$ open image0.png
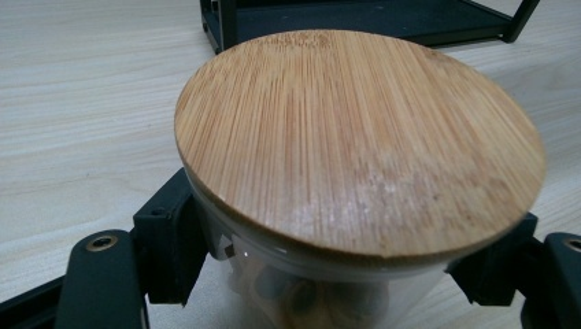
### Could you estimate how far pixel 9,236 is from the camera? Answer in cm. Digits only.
13.0

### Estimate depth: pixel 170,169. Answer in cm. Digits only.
16.2

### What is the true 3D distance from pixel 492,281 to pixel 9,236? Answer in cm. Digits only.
18.2

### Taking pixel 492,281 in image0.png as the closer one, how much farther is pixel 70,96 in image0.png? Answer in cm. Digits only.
13.6

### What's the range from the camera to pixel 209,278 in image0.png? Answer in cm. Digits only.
11.1

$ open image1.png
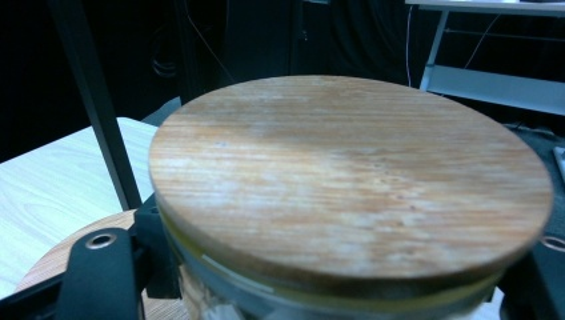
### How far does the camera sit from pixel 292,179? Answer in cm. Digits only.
6.4

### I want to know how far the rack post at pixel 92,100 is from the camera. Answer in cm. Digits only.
15.0

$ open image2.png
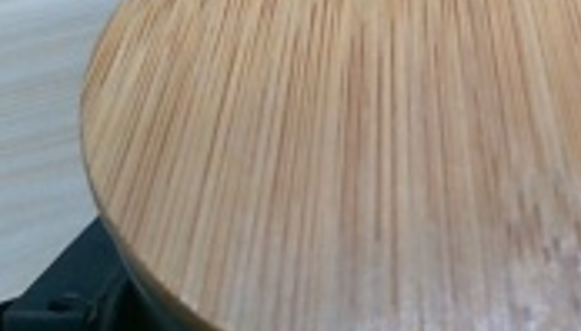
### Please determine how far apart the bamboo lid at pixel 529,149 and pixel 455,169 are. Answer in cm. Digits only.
0.5

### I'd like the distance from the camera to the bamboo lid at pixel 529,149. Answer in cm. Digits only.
4.4

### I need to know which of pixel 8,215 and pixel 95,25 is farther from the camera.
pixel 95,25

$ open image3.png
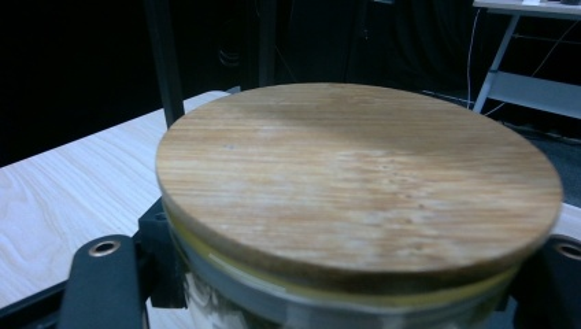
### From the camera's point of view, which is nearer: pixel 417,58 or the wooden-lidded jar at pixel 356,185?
wooden-lidded jar at pixel 356,185

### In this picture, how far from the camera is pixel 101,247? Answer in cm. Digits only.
7.3

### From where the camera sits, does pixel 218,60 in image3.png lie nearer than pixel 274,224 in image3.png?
no

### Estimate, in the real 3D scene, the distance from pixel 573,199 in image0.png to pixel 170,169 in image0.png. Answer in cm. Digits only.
22.0

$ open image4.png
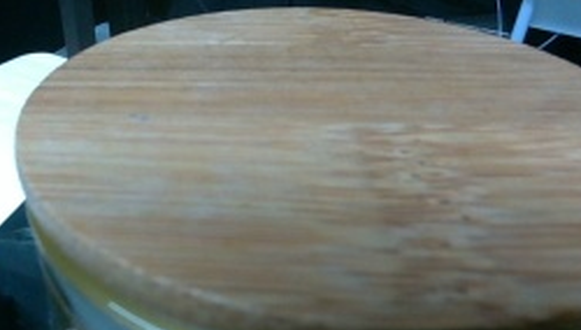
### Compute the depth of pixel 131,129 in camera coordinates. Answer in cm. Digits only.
7.1

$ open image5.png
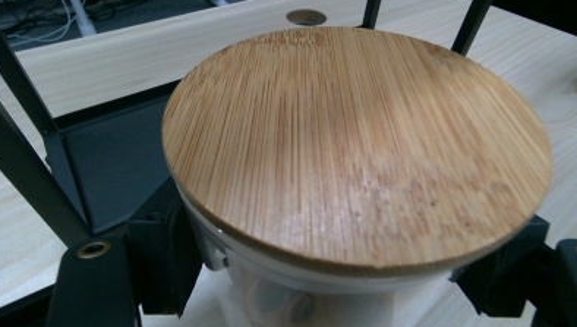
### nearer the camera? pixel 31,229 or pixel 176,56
pixel 31,229

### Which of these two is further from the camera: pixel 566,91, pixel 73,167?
pixel 566,91

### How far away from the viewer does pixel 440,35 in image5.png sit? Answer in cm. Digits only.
36.8

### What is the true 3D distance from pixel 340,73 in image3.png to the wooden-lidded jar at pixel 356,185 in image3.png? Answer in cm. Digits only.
162.3

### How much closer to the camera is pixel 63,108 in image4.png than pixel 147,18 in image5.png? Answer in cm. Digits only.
168.3

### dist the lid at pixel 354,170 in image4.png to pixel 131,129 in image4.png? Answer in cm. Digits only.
3.2

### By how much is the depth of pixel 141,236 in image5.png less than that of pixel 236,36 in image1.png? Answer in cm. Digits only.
138.1

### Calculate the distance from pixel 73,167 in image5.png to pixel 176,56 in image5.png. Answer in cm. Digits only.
16.7

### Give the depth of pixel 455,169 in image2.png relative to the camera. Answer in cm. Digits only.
4.3

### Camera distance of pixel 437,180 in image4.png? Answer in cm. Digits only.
6.7

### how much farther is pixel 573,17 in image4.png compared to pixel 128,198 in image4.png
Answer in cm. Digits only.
157.5

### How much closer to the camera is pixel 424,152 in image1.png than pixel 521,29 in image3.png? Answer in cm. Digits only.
137.4

